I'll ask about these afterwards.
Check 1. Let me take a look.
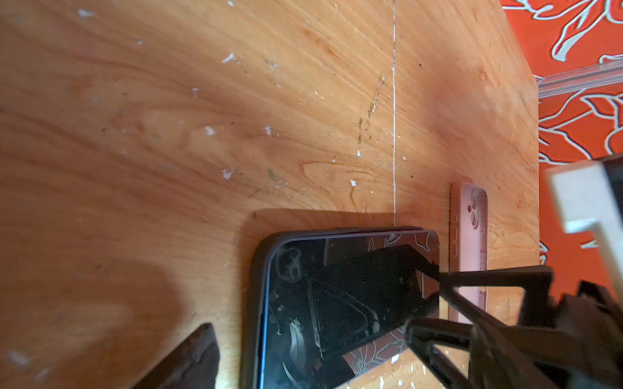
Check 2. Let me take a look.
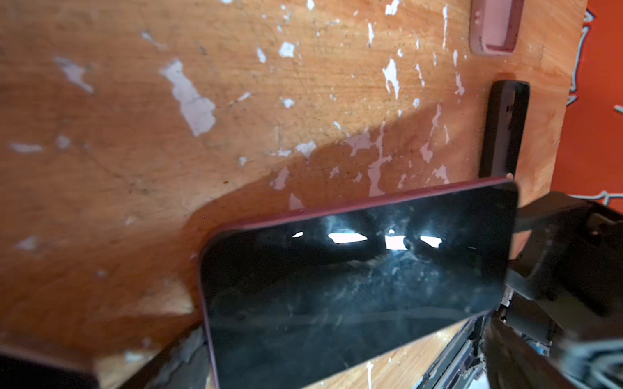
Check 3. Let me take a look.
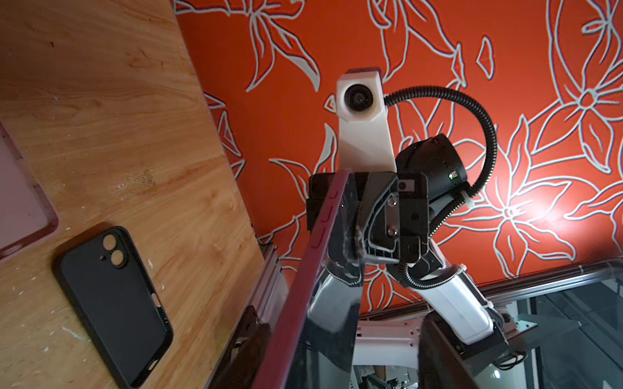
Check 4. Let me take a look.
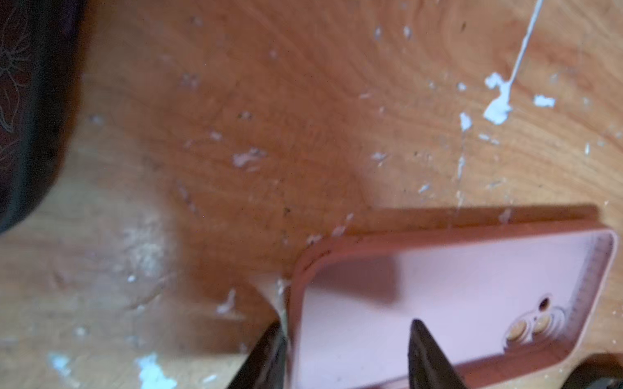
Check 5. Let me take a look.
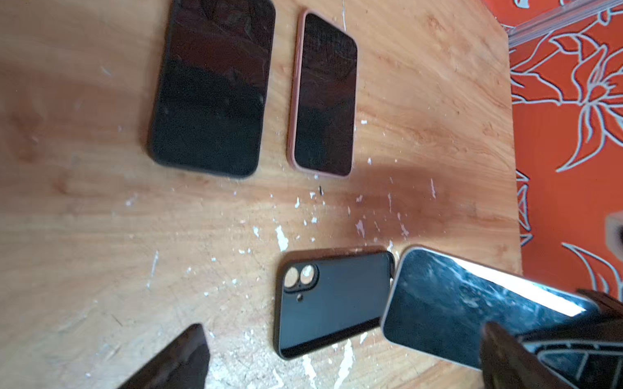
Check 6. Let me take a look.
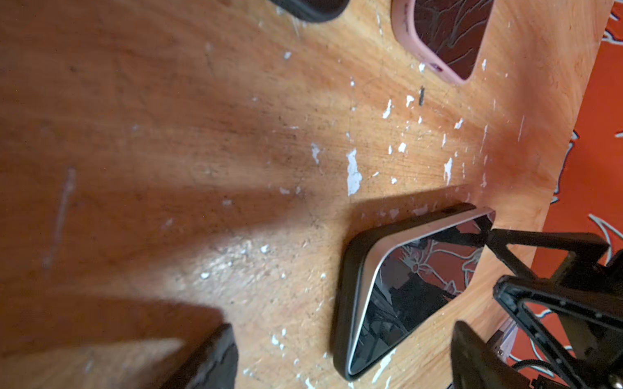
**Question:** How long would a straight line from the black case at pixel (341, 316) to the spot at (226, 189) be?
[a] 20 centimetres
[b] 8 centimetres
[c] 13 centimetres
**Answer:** b

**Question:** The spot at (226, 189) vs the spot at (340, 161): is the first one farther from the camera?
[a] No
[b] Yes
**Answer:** a

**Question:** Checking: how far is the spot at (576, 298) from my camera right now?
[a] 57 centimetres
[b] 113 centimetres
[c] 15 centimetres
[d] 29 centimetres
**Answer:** c

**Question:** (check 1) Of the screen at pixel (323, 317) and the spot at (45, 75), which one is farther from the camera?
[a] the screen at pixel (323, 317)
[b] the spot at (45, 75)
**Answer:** a

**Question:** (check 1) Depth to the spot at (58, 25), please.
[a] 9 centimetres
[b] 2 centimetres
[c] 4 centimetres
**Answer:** a

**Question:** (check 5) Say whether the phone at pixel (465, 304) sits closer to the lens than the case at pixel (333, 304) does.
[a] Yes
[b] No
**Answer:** a

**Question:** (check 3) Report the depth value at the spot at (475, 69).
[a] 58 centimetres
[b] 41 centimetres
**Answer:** a

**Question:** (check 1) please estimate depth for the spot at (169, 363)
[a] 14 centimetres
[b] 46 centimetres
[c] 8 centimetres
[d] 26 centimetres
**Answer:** c

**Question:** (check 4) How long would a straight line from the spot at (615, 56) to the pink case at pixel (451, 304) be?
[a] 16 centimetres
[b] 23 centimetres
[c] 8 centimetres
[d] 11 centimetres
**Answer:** d

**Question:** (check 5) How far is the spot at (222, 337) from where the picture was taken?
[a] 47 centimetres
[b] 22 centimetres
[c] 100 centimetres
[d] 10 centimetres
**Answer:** b

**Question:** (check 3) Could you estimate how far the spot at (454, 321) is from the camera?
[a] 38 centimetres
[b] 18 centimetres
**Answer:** a

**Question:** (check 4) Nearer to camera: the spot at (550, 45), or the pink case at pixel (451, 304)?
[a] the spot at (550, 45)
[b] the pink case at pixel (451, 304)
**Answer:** a

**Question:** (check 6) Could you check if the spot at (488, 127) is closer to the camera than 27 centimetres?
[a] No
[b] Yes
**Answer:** b

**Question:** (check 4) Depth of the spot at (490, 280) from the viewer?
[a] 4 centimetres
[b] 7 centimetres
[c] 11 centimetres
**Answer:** c

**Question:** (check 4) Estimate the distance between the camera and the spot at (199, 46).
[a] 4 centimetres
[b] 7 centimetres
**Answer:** b

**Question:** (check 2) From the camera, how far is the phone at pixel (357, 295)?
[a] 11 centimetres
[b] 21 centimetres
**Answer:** a

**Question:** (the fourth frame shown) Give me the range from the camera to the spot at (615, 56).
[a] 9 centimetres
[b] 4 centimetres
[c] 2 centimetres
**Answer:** a

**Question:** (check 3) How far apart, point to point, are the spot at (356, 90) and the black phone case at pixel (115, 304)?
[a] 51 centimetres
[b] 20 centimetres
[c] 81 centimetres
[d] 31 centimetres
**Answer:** d

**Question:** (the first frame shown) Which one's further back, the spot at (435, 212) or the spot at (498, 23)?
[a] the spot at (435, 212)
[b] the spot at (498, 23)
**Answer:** b

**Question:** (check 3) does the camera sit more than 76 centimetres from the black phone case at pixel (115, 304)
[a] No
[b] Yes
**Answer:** a

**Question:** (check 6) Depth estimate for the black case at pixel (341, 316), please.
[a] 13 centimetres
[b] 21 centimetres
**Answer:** a

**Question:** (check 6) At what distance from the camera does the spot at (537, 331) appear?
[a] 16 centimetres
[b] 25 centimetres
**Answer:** a

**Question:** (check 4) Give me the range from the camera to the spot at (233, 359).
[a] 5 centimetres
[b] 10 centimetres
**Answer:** b

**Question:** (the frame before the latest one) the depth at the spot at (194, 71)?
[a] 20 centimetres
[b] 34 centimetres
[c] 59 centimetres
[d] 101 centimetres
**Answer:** a

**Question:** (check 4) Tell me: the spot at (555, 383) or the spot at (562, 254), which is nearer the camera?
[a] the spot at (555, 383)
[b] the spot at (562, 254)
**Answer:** b

